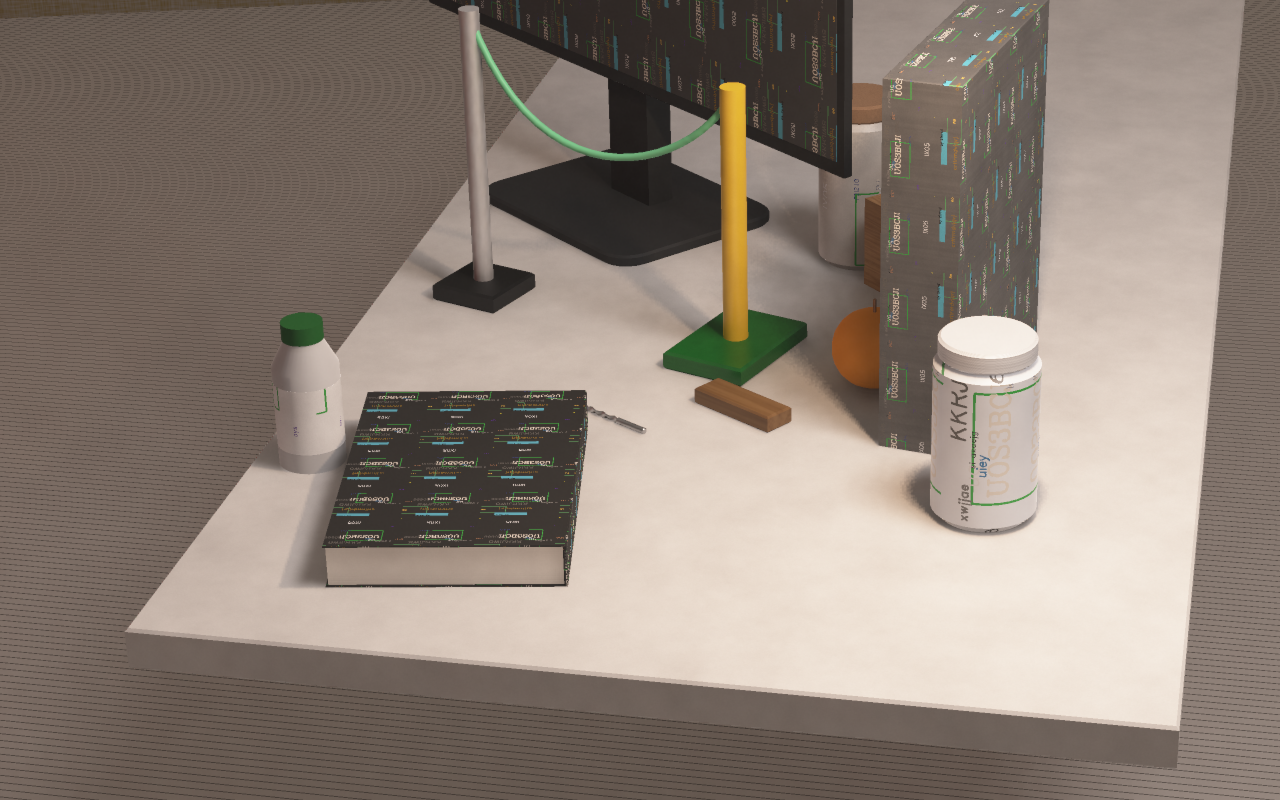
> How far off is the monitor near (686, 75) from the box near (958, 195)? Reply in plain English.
The actual distance between the box near (958, 195) and the monitor near (686, 75) is close to 0.45 m.
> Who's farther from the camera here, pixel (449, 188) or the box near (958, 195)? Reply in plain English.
As for pixel (449, 188) and the box near (958, 195), the farther away is pixel (449, 188).
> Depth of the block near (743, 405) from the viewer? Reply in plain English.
The picture puts the block near (743, 405) at a depth of 2.03 m.
